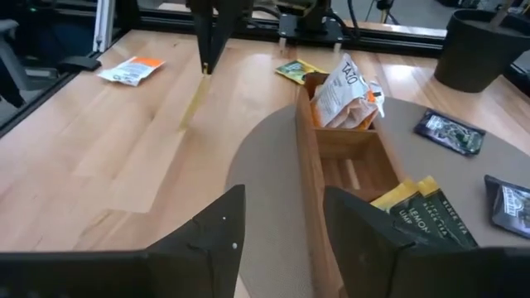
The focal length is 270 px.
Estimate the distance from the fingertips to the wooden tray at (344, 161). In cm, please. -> 19.6
